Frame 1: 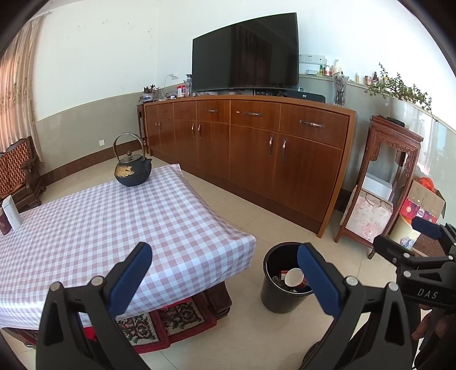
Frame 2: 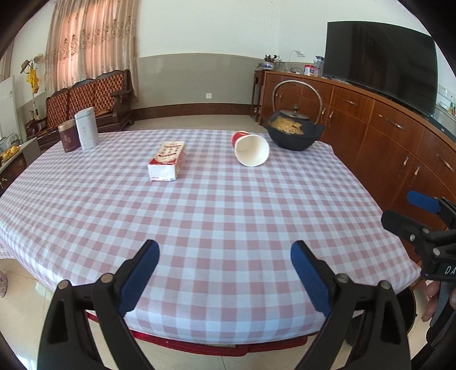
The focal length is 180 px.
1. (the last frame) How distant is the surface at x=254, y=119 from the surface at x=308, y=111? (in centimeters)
124.0
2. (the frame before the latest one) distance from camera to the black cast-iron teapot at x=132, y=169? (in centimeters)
53.6
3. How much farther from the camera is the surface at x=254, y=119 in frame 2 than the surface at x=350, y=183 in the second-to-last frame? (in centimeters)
133.8
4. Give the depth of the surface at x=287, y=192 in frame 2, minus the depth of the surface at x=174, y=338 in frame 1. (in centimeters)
-12.6
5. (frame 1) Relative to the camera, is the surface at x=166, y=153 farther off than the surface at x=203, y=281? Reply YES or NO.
YES
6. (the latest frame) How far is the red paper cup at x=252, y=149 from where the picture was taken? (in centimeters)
34.6
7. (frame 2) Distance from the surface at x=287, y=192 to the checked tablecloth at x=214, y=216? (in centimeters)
14.0
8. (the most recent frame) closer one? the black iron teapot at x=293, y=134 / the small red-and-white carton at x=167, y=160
small red-and-white carton
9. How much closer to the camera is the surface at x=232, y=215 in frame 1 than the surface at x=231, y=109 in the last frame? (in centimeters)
131.3
